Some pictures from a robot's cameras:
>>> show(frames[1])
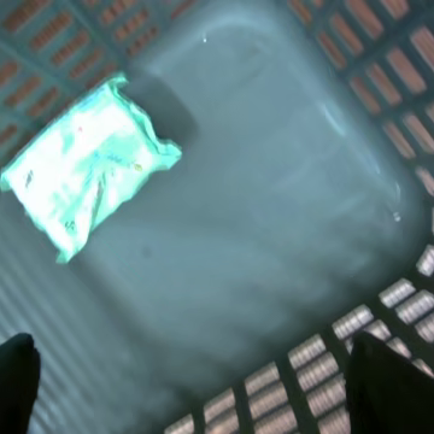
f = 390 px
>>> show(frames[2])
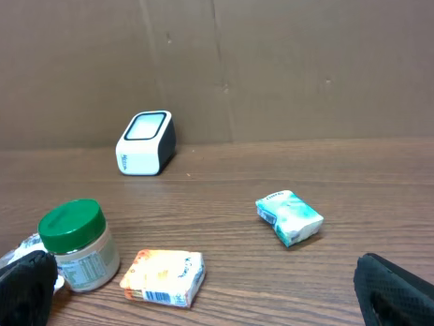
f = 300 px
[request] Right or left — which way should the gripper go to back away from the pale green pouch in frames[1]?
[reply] Right.
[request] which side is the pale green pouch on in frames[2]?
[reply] Right.
